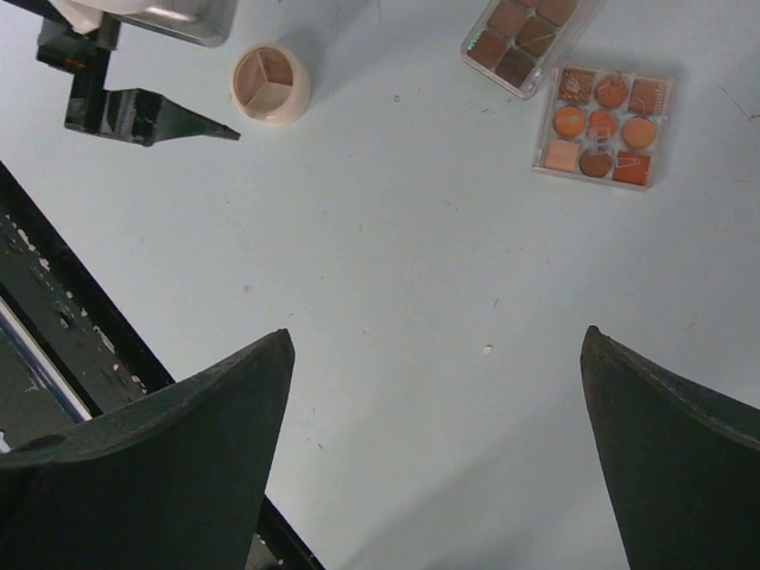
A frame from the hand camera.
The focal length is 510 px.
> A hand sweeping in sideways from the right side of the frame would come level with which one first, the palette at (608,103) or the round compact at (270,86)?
the palette
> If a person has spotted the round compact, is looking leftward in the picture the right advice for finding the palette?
no
